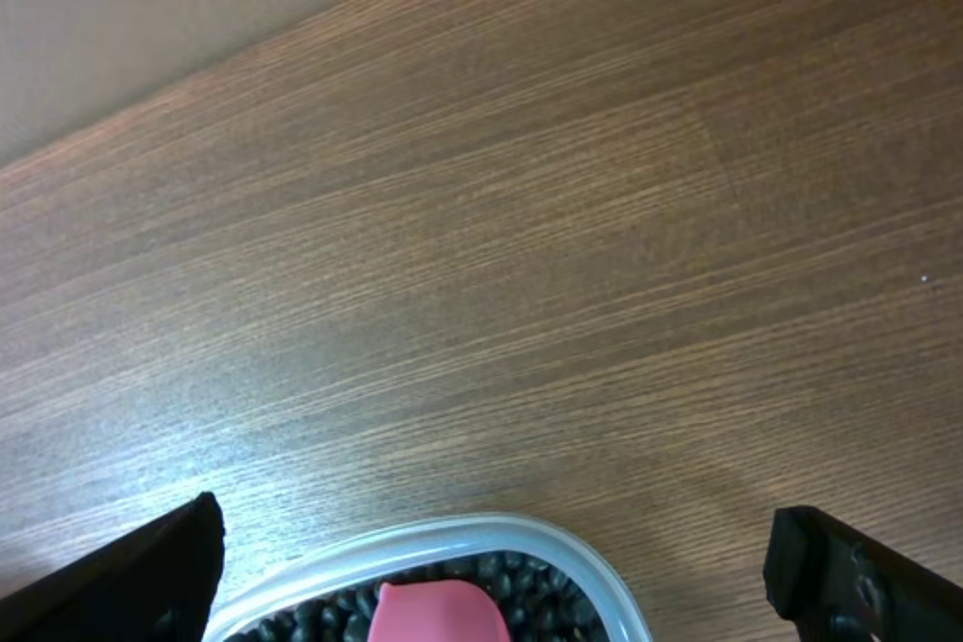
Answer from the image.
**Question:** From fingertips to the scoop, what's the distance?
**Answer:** 11.0 centimeters

